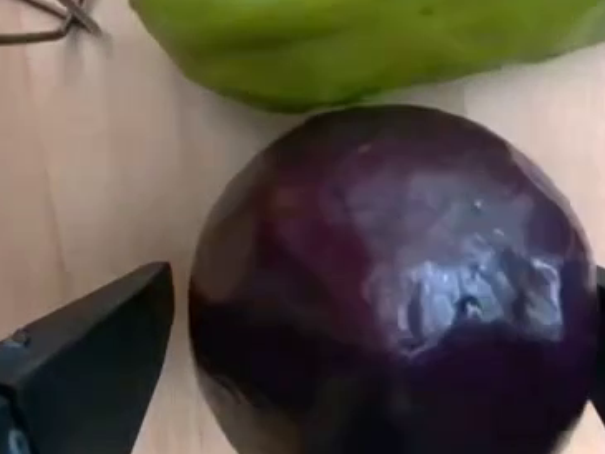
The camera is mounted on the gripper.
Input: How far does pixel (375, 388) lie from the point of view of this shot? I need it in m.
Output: 0.071 meters.
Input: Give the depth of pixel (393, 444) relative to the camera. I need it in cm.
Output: Around 7.2 centimeters.
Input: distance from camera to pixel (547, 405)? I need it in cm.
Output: I'd estimate 7.4 centimeters.
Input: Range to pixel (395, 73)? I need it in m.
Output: The camera is 0.090 meters from pixel (395, 73).
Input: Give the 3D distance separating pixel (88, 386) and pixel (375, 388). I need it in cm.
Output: My estimate is 4.0 centimeters.
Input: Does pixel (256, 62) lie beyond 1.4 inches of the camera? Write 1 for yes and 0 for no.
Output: 1
